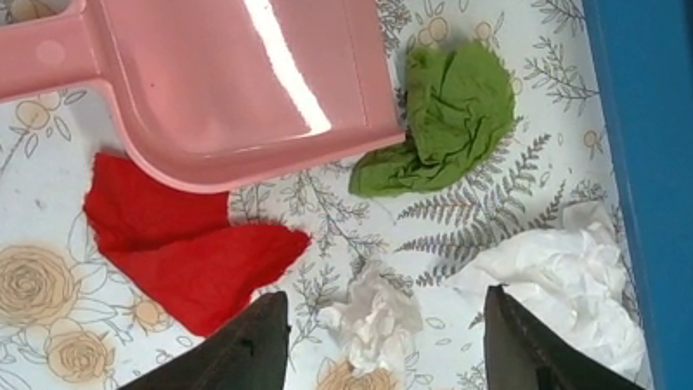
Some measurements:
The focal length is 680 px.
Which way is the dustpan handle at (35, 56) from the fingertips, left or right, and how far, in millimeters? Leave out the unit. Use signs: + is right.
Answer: -132
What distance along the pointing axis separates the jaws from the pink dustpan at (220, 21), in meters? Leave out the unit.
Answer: 0.17
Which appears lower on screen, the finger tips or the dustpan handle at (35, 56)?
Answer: the finger tips
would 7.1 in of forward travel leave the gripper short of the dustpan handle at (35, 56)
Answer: no
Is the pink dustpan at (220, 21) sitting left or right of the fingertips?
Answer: left
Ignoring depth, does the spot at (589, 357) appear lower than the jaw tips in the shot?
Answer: yes
